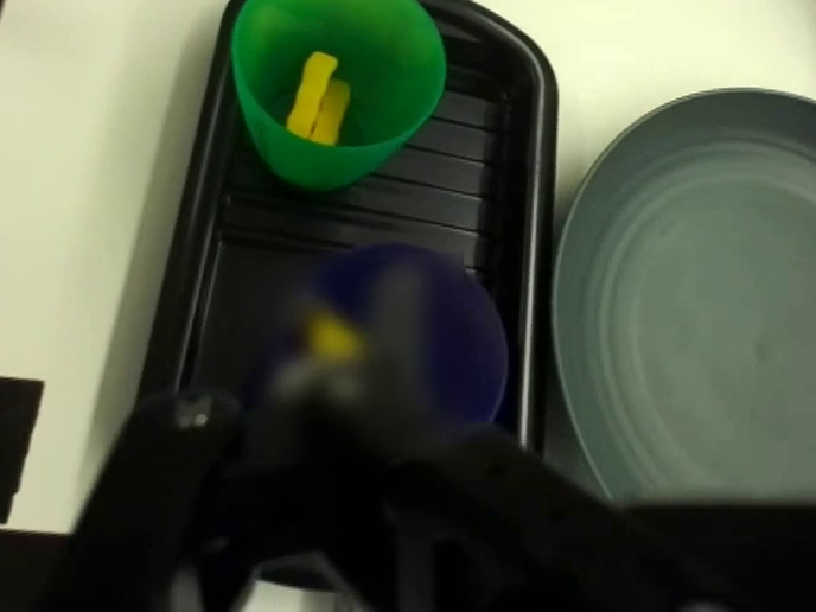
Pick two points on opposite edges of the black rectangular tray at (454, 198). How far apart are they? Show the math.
True size ≈ 15.2 cm
Edge pixels: (188, 174), (551, 225)
Size in pixels = √((551 - 188)² + (225 - 174)²) = 367 px
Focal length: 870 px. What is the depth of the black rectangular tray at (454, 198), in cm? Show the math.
Distance = focal length · true size / size in pixels = 870 · 15.2 / 367 = 36.0 cm
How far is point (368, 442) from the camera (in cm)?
10.3
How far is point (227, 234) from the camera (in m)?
0.358
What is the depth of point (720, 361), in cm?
40.8
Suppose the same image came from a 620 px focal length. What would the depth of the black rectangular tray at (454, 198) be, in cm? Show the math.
Distance = focal length · true size / size in pixels = 620 · 15.2 / 367 = 25.7 cm
